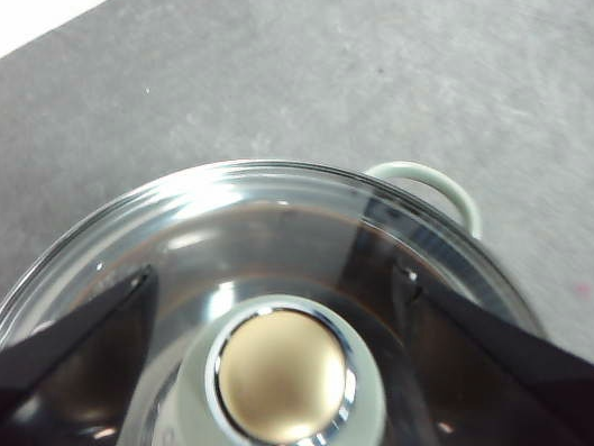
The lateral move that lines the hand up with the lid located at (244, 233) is 16 mm left.
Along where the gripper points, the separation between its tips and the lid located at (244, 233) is 125 mm.
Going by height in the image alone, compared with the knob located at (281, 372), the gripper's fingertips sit higher.
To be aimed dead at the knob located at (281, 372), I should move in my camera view down.
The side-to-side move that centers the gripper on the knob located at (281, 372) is 2 mm right.
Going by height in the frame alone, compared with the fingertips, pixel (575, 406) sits lower.
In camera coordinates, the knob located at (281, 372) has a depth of 156 mm.
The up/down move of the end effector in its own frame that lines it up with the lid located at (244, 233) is 49 mm down.
